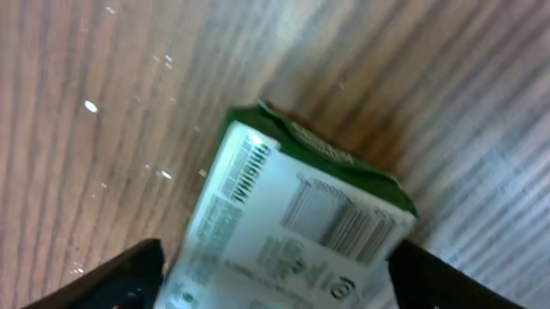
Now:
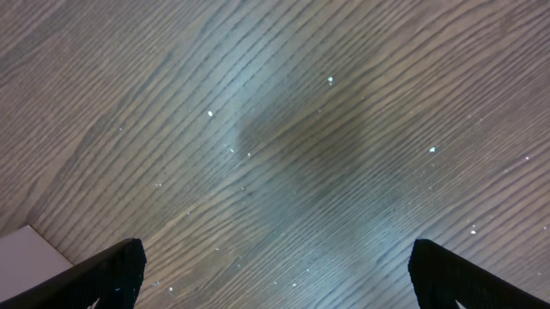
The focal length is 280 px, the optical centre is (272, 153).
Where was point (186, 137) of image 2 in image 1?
[75, 172]
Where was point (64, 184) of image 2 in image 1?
out of view
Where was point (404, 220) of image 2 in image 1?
out of view
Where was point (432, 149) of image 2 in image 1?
out of view
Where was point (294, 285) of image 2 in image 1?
out of view
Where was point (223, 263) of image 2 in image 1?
out of view
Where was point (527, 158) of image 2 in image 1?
out of view
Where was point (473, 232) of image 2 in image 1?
out of view
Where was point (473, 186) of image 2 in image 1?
out of view
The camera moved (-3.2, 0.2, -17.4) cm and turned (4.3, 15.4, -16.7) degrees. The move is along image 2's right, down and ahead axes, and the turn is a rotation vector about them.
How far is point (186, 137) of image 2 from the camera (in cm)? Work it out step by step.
Match in image 1: (75, 172)
Lens distortion: small
Without the rotation = (75, 172) rotated by (-4.3, -15.4, 16.7) degrees = (-66, 114)
Shift in x = -66 − 186 = -252 px
Pixels from centre = -66 − 272 = -338 px
Depth = (focal length × move right − pixels from centre × move ahead) ÷ shift = (280 × (-3.2) − (-338) × (-17.4)) ÷ (-252) = (-896 − 5881.2) ÷ (-252) = -6777.2 ÷ (-252) = 26.9 cm
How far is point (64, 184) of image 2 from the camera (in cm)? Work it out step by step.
Match in image 1: out of view, so can't triangulate
Estimated depth ≈ 28.0 cm
